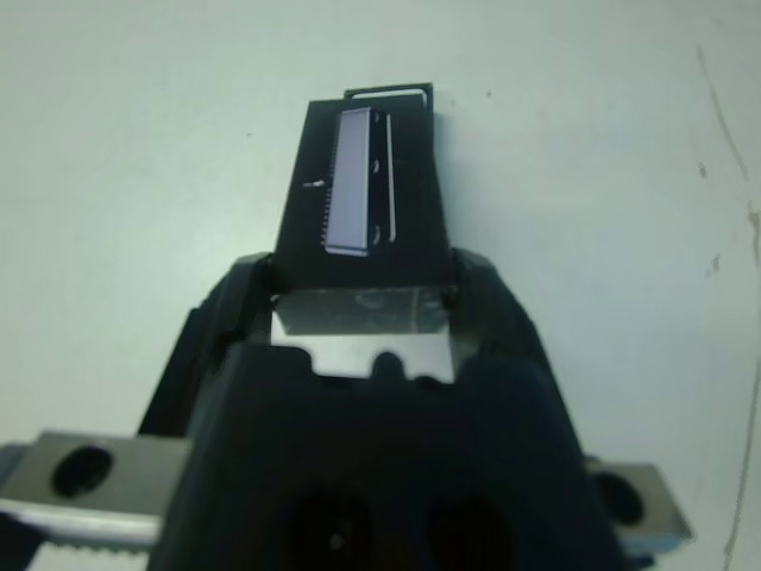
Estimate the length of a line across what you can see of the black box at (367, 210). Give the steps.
Physical size: about 5.3 cm
Edge pixels: (284, 215), (442, 207)
Size in the image = sqrt((442 - 284)^2 + (215 - 207)^2) = 158 px
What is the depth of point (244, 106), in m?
0.233
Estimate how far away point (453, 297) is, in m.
0.100
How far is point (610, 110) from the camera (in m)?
0.194
